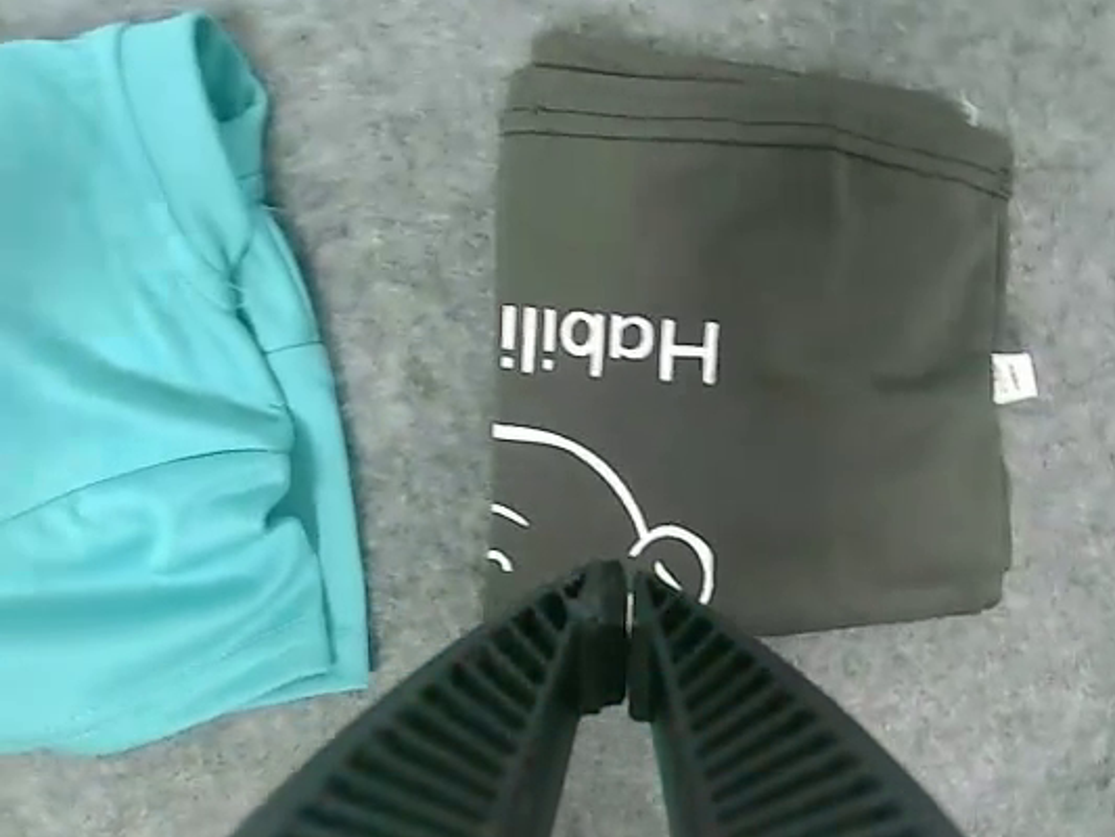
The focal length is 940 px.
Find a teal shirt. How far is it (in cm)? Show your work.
Position in the image: (183, 572)
Endpoints: (184, 15), (184, 727)
Size in pixels = 727 - 15 = 712 px
Physical size: about 20.0 cm
Distance from the camera = focal length * physical size / size in pixels = 940 * 20.0 / 712 = 26.4 cm
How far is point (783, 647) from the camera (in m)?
0.306
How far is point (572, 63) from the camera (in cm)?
26.7
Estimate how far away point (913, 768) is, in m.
0.314
